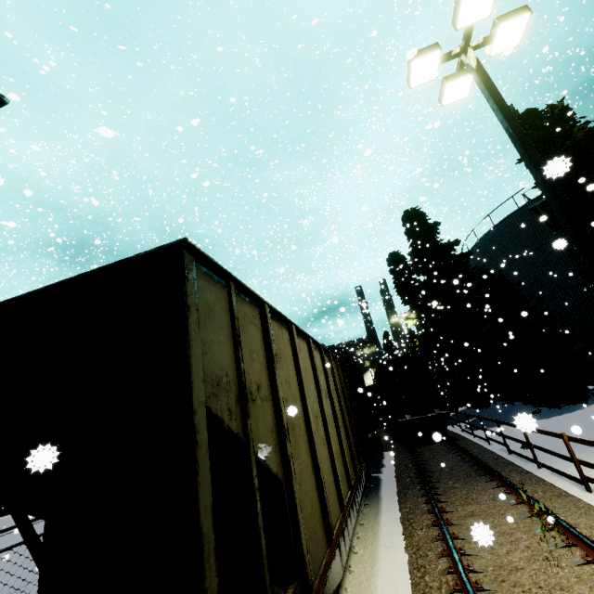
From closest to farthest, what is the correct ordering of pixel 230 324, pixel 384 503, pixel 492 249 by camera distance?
1. pixel 230 324
2. pixel 384 503
3. pixel 492 249

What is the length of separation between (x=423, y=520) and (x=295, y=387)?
624 cm

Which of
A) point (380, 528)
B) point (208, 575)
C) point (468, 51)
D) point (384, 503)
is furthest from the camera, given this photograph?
point (384, 503)

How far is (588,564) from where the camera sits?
463 centimetres

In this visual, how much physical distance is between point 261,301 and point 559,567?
20.9ft

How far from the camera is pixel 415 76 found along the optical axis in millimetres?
6922

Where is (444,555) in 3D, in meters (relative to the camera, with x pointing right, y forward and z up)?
(2.77, 5.60, -4.88)

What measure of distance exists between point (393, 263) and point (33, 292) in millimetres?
30076

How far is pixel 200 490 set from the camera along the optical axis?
1.67 m

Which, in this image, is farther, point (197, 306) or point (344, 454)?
point (344, 454)

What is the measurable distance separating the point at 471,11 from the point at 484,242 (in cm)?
2149

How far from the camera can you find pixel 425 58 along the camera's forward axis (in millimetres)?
6594

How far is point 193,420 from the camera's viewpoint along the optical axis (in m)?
1.79

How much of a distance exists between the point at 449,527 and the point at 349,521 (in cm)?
288

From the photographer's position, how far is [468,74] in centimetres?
711

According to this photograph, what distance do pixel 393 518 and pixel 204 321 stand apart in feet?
28.8

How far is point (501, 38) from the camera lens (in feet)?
21.3

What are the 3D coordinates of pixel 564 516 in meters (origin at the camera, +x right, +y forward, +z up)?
(5.56, 6.17, -4.56)

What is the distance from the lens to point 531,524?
20.2 ft

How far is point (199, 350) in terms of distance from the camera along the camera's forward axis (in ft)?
6.71

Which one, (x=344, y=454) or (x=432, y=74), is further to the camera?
(x=344, y=454)

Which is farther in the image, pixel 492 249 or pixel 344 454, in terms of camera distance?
pixel 492 249

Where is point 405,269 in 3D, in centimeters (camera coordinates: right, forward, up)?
(1052, 2889, 266)
